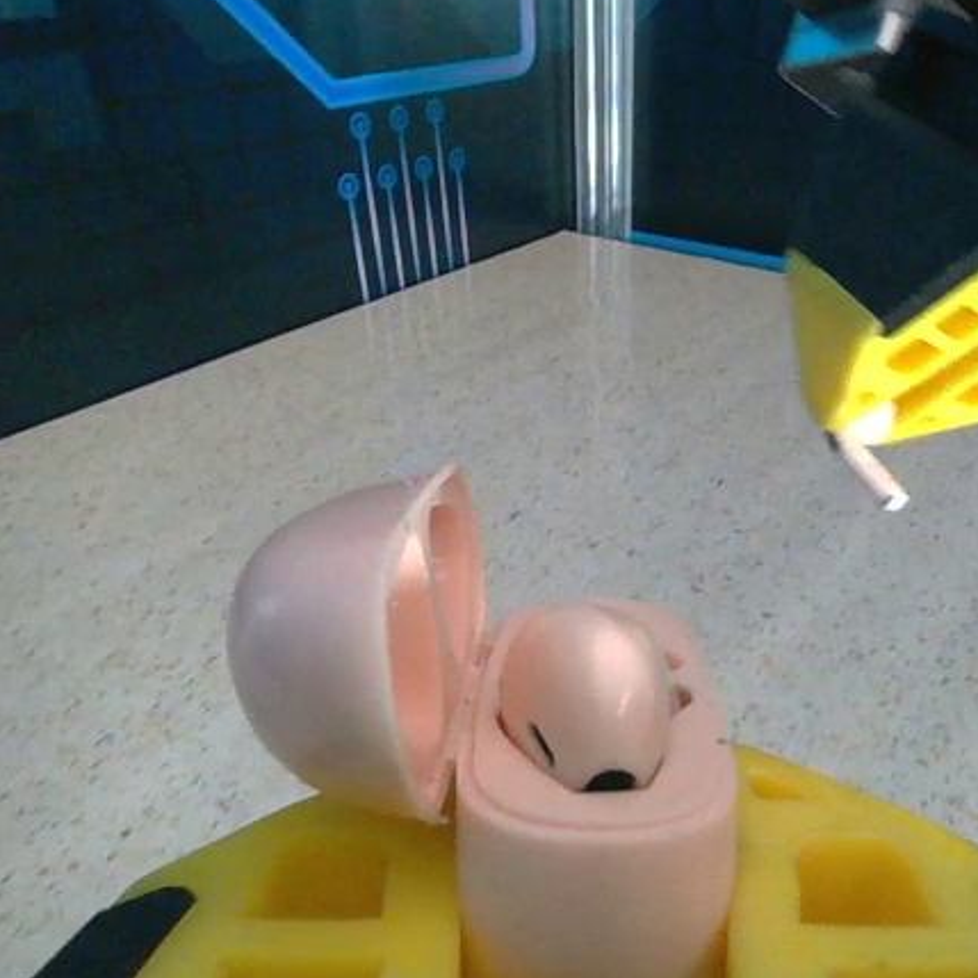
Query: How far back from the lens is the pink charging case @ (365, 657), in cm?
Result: Looks like 5.9 cm.
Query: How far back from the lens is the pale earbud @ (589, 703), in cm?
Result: Looks like 6.0 cm.
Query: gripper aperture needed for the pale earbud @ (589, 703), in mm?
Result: roughly 13 mm
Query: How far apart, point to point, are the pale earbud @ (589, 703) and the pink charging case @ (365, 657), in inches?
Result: Somewhere around 0.6 in.
